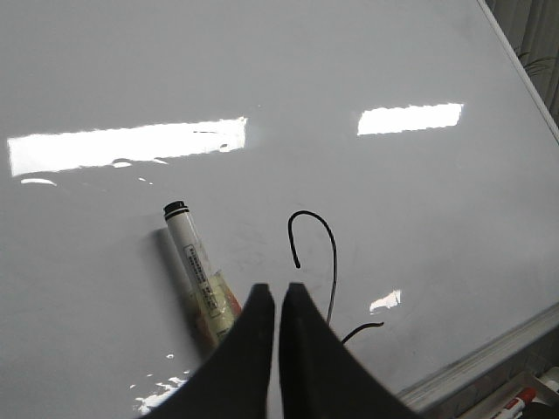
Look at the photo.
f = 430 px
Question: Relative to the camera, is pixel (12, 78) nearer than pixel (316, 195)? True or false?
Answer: true

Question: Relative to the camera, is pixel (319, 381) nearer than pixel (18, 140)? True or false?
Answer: true

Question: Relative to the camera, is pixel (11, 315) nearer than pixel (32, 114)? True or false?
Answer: true

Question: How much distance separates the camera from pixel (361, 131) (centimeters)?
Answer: 40.7 centimetres

